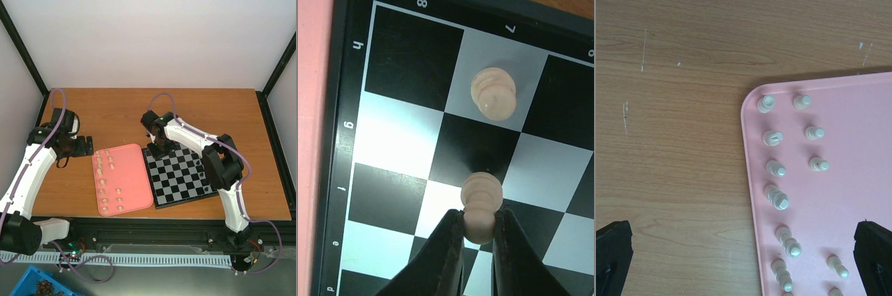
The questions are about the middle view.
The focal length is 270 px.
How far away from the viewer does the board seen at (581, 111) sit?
10.6 cm
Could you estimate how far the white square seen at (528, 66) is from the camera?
10.1 cm
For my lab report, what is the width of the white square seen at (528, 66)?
3.1 cm
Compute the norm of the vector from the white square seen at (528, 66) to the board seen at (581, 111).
2.8 cm
